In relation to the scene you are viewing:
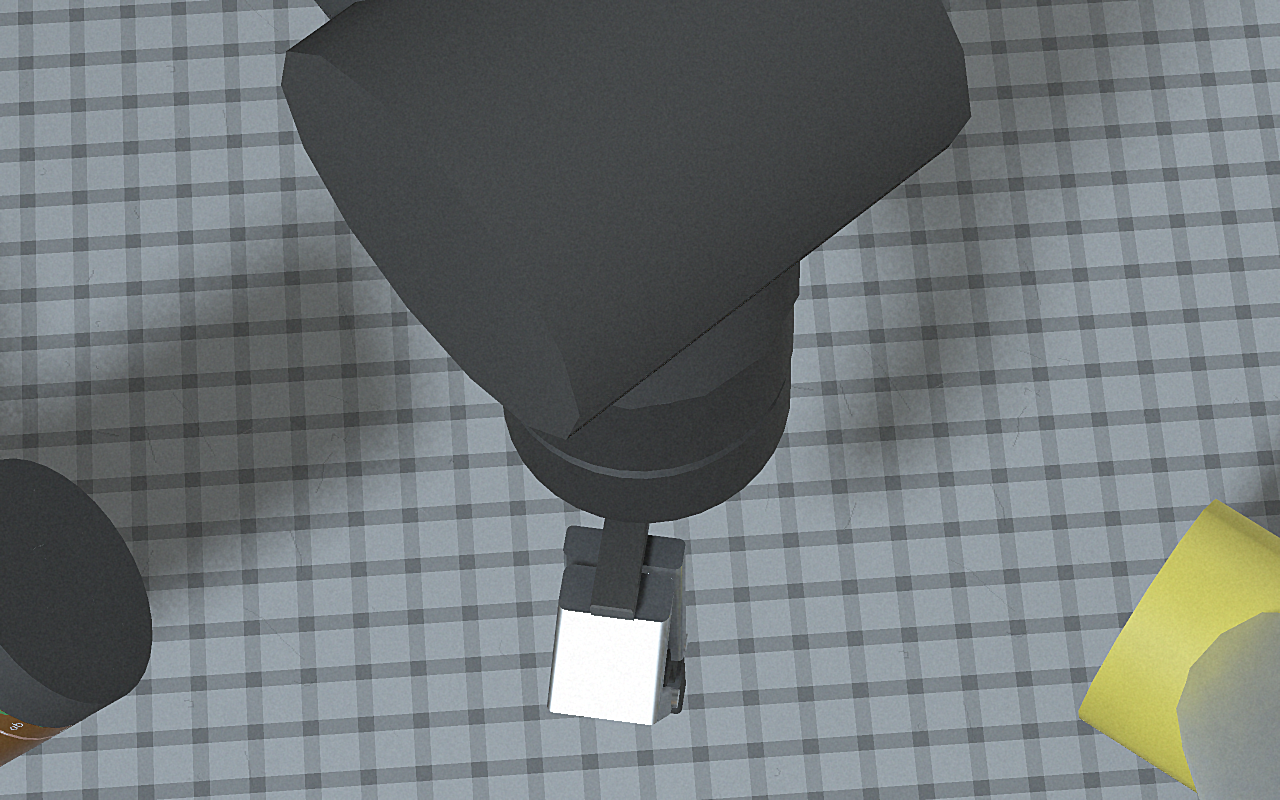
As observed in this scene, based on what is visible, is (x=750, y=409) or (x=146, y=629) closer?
(x=750, y=409)

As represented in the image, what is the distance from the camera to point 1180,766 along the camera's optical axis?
3.438ft

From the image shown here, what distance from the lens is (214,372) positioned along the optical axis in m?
1.193

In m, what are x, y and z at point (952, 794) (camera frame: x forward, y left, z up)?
(1.140, -0.096, -0.121)

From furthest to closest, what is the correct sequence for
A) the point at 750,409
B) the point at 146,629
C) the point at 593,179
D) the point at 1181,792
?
1. the point at 1181,792
2. the point at 146,629
3. the point at 750,409
4. the point at 593,179

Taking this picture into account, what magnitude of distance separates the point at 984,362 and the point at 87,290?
0.953 feet

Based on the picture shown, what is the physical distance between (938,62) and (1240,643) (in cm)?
31.4

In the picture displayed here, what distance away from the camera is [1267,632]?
39.88 inches

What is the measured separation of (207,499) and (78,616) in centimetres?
23.8

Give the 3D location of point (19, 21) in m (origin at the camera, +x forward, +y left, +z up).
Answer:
(1.243, 0.207, 0.126)

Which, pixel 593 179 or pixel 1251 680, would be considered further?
pixel 1251 680

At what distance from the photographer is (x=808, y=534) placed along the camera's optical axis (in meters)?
1.173

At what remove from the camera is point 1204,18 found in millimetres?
1246

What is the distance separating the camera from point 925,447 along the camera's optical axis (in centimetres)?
118.5

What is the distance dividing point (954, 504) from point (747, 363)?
0.367 m

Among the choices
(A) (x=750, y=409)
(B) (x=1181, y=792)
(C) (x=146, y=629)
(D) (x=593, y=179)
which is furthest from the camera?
(B) (x=1181, y=792)

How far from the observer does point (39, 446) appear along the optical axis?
46.58 inches

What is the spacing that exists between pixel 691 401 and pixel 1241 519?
0.286 meters

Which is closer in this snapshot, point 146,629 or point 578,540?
point 578,540

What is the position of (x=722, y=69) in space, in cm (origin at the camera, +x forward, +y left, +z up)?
(72.8, -1.6, 6.5)

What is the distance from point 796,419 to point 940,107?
1.422 feet

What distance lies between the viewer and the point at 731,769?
1.143 m

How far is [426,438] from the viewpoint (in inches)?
46.65
